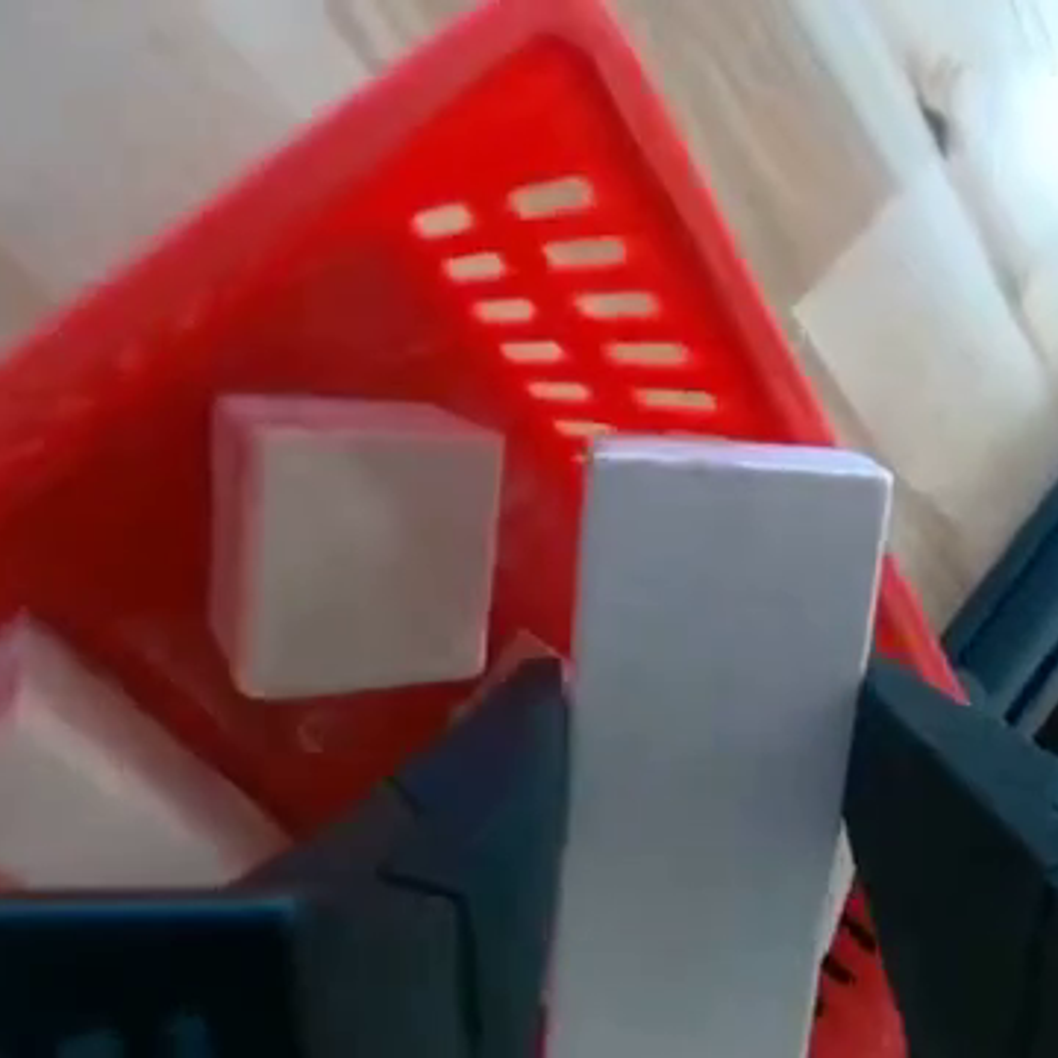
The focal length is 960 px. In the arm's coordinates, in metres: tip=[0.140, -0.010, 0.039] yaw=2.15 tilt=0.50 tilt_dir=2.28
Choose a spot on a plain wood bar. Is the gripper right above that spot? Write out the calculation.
Plain wood bar: pixel (718, 706)
Where the gripper would land: (708, 693)
Gap right in the image ≈ -0.008 m
Gap up in the image ≈ 0.006 m
Image right, in the arm's axes = (cos(yaw), sin(yaw)) = (cos(2.15), sin(2.15)) = (-0.547, 0.837)
Image up, in the arm's axes = (-sin(yaw), cos(yaw)) = (-0.837, -0.547)
Move = gap right × image right + gap up × image up = -0.008 × (-0.547, 0.837) + 0.006 × (-0.837, -0.547) = (-0.001, -0.010) m
Goal = tip + move = (0.140, -0.010) + (-0.001, -0.010) = (0.139, -0.020) m
Length of the move = √((-0.001)² + (-0.010)²) = 0.010 m
Lined up (within 0.02 m)? 0.010 < 0.02, so yes
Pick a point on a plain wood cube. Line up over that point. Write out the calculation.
Plain wood cube: pixel (354, 551)
Where the gripper would land: (708, 693)
Gap right in the image ≈ -0.031 m
Gap up in the image ≈ 0.012 m
Image right, in the arm's axes = (cos(yaw), sin(yaw)) = (cos(2.15), sin(2.15)) = (-0.547, 0.837)
Image up, in the arm's axes = (-sin(yaw), cos(yaw)) = (-0.837, -0.547)
Move = gap right × image right + gap up × image up = -0.031 × (-0.547, 0.837) + 0.012 × (-0.837, -0.547) = (0.007, -0.033) m
Goal = tip + move = (0.140, -0.010) + (0.007, -0.033) = (0.147, -0.043) m
Length of the move = √(0.007² + (-0.033)²) = 0.034 m
Lined up before the move (within 0.02 m)? 0.034 ≥ 0.02, so no
